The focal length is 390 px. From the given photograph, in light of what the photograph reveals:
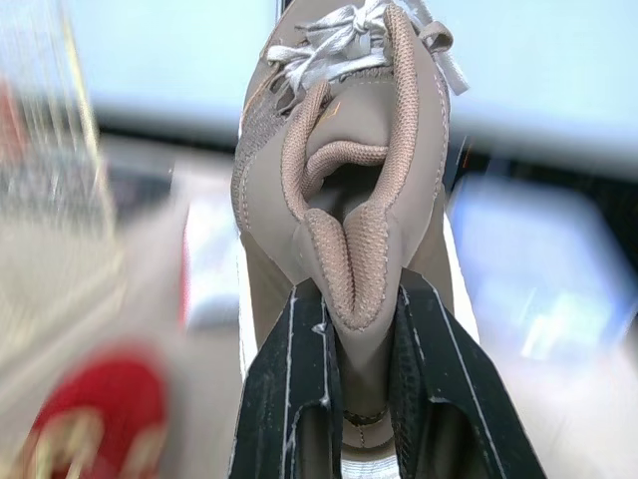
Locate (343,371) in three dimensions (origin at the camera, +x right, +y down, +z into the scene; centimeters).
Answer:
(0.5, 2.4, 7.5)

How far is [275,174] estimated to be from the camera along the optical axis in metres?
0.103

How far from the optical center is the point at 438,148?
0.096 m

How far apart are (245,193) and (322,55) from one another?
0.172 feet

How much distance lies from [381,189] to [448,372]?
40 mm

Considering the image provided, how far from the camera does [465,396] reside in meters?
0.060

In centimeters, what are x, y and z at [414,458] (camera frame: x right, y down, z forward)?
(1.6, 3.6, 6.5)

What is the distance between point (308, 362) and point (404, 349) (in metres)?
0.017

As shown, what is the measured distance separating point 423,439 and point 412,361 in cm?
1.2

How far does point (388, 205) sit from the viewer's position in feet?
0.267

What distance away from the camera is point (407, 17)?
0.108 meters

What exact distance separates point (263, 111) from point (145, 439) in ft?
0.637

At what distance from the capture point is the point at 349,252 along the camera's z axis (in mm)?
78

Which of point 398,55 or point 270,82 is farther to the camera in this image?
point 270,82

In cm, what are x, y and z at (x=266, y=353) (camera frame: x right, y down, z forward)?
(-0.8, 1.8, 6.5)

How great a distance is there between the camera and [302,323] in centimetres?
6.8

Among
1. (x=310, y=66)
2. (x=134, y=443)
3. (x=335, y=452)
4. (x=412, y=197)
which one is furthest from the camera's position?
(x=134, y=443)

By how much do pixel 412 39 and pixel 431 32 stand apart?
0.014m

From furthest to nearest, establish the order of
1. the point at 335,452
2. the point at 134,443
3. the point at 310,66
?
the point at 134,443, the point at 310,66, the point at 335,452

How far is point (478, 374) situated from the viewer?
0.063 meters

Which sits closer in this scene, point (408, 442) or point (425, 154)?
point (408, 442)

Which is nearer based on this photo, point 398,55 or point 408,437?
point 408,437

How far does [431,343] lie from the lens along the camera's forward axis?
0.065m
